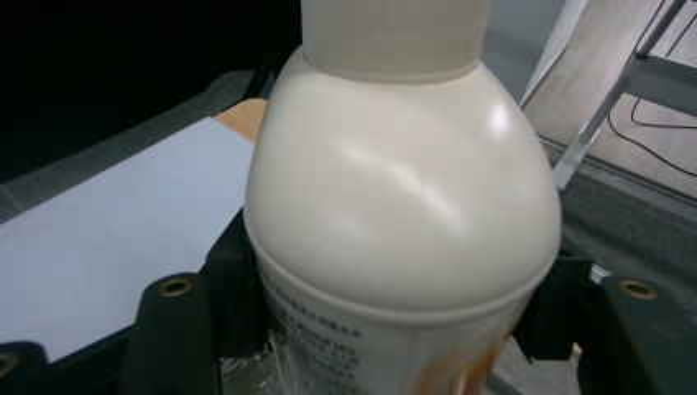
Q1. Find the distance between the point at (45,122) and the camera. Use cm.
A1. 108.4

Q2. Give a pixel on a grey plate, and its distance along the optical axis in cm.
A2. Not in frame.

Q3. Where in the image do you see the bottle, and how far from the camera (in cm)?
A3. (395,204), 5.5 centimeters

